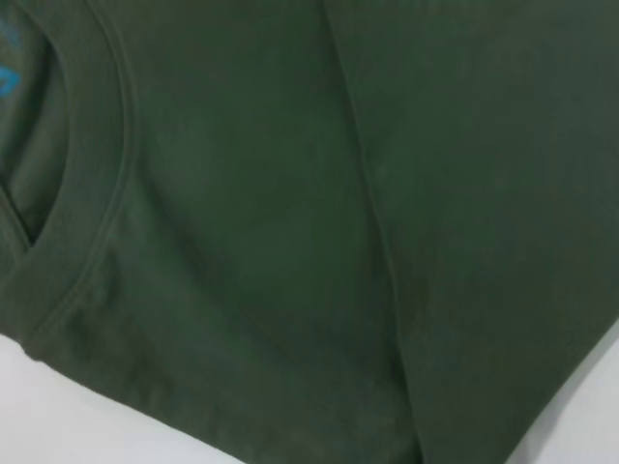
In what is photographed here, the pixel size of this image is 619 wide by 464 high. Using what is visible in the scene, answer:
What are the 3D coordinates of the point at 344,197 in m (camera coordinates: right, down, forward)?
(0.011, -0.013, 0.215)

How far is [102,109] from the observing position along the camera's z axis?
22.3 centimetres

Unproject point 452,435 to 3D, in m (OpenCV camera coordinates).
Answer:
(0.047, 0.069, 0.203)

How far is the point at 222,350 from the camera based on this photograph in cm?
21.0

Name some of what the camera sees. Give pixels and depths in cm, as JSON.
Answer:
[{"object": "collar rib", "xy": [98, 222], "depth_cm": 21.9}]

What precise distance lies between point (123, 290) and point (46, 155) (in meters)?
0.061

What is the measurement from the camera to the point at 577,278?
0.203 metres

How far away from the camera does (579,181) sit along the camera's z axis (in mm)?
206

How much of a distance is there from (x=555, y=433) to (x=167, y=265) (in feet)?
0.485

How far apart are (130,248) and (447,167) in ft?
0.391

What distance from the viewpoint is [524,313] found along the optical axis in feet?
0.669

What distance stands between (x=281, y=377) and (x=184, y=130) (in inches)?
3.85

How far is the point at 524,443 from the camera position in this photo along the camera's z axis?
203mm

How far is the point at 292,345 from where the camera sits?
211 mm

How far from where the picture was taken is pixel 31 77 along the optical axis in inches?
8.95
